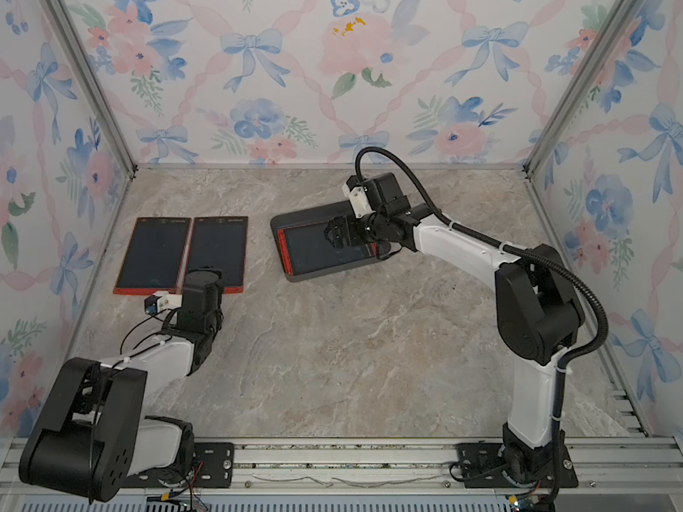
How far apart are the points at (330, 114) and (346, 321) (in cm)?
54.1
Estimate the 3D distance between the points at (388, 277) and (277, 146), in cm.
48.8
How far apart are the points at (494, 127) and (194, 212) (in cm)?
85.6
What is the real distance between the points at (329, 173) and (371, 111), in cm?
21.5
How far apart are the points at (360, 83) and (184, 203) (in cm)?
56.3
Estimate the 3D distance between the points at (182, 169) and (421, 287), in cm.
73.9
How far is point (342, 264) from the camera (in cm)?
100.2
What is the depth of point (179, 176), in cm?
120.9
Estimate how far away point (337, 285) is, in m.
0.99
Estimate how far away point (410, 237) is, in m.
0.71
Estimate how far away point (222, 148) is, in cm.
121.8
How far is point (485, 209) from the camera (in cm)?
113.6
